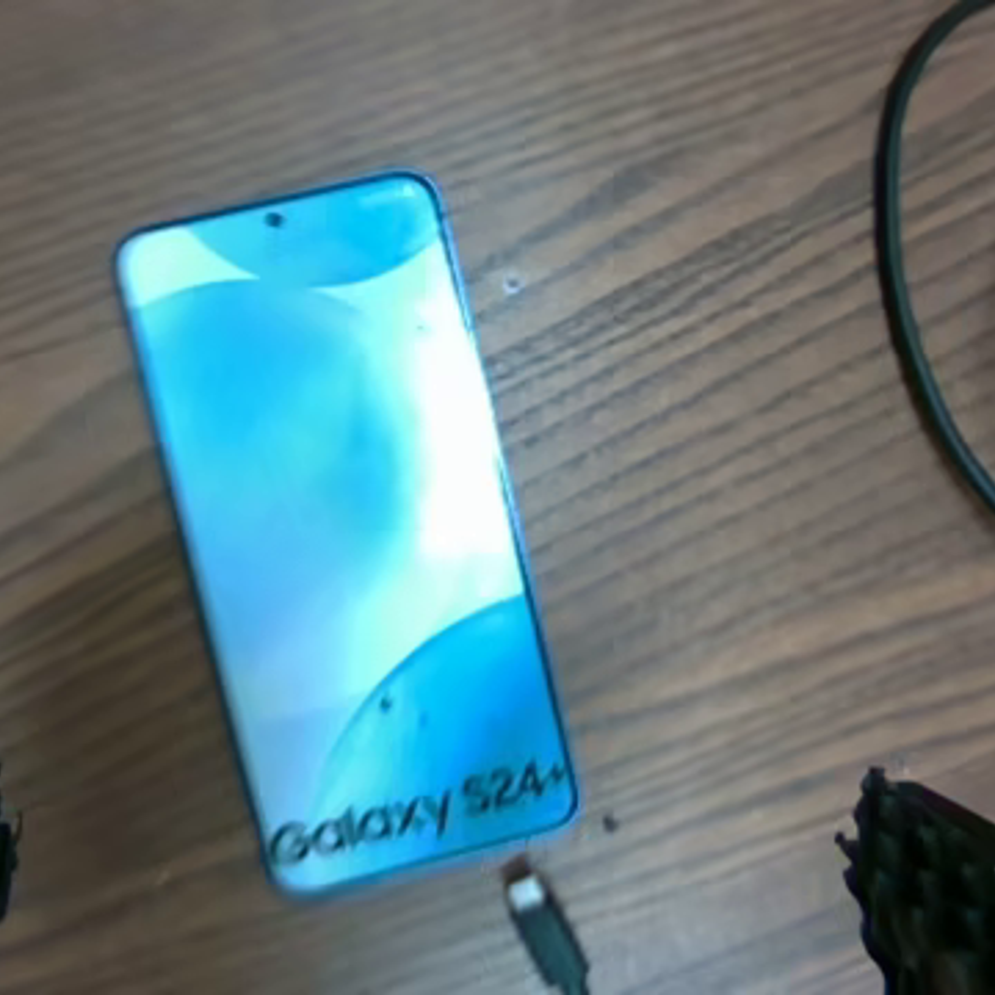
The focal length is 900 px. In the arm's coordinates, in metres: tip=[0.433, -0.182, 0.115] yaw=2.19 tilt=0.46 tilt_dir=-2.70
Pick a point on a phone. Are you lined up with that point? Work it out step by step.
Phone: pixel (291, 291)
Going straight down, the gripper lands at: (389, 645)
Error right in the image ≈ -0.023 m
Error up in the image ≈ 0.079 m
Image right, in the arm's axes = (cos(yaw), sin(yaw)) = (cos(2.19), sin(2.19)) = (-0.580, 0.814)
Image up, in the arm's axes = (-sin(yaw), cos(yaw)) = (-0.814, -0.580)
Move = error right × image right + error up × image up = -0.023 × (-0.580, 0.814) + 0.079 × (-0.814, -0.580) = (-0.051, -0.065) m
Goal = tip + move = (0.433, -0.182) + (-0.051, -0.065) = (0.382, -0.247) m
Length of the move = √((-0.051)² + (-0.065)²) = 0.083 m
Lined up (within 0.02 m)? 0.083 ≥ 0.02, so no
